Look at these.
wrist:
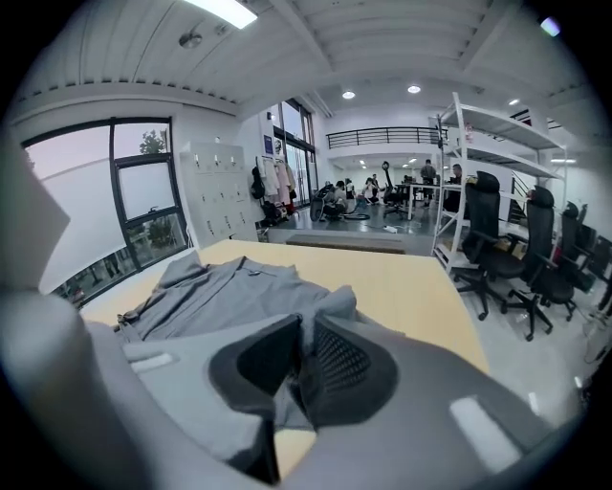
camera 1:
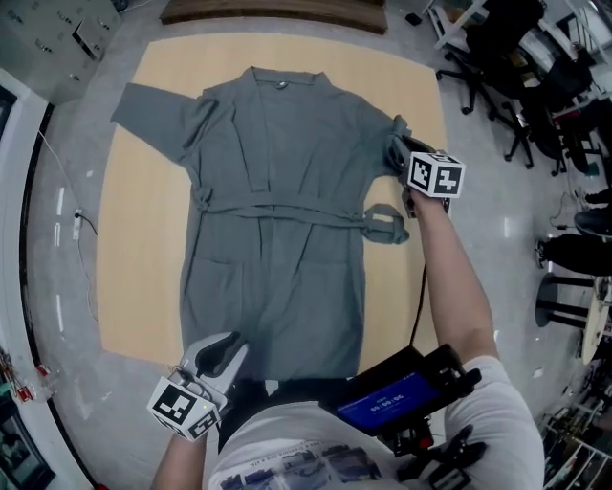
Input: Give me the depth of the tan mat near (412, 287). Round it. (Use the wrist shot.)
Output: 28 cm
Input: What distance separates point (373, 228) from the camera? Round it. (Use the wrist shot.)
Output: 228 cm
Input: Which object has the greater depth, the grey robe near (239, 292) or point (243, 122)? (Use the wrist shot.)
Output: point (243, 122)
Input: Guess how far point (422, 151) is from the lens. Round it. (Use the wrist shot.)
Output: 481 cm
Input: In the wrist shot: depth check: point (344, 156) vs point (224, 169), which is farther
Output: point (344, 156)
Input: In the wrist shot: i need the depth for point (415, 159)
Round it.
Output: 536 cm
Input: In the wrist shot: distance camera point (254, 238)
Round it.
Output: 250 cm
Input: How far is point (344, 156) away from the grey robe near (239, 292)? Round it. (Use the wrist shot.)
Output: 759 cm
